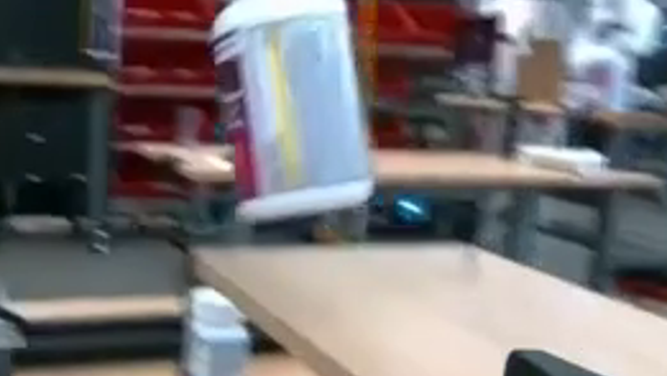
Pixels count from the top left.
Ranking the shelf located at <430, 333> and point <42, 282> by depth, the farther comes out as point <42, 282>.
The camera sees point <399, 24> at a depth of 4.7m.
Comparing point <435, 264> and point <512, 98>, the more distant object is point <512, 98>.
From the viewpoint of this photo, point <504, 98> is 3.7m away.
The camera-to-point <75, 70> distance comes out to 3.6m.
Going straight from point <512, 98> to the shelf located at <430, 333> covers 3.4m.
